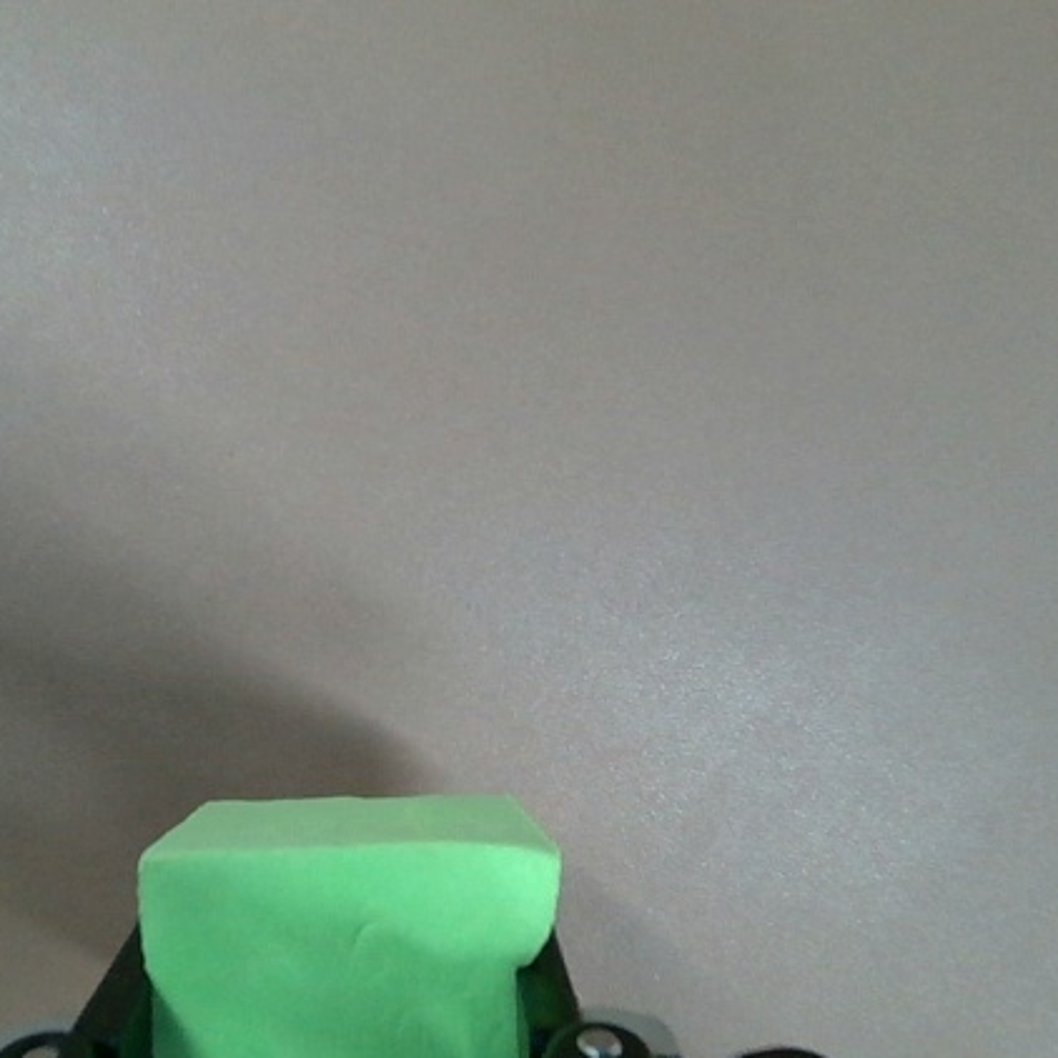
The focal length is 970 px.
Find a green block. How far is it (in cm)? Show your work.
Position in the image: (339, 941)
Opposite edges: (156, 1000), (515, 1000)
Span in the image = 515 - 156 = 359 px
Real span: about 4.9 cm
Distance = focal length * real span / span in the image = 970 * 4.9 / 359 = 13.2 cm
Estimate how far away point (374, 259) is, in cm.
24.1
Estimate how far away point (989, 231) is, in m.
0.243
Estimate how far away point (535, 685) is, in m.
0.238
